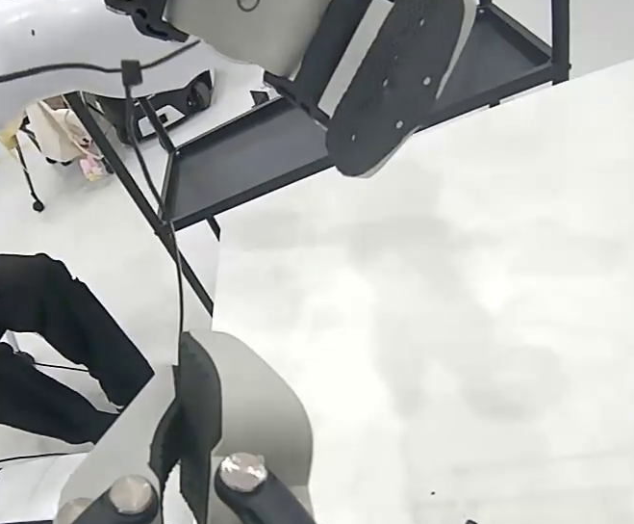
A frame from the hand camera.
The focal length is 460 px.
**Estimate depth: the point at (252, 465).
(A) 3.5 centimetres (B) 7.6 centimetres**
B

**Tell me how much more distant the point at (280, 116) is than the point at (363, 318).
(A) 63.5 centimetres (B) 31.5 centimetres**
A

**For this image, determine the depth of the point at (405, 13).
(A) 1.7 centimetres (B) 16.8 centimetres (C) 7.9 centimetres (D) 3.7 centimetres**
B

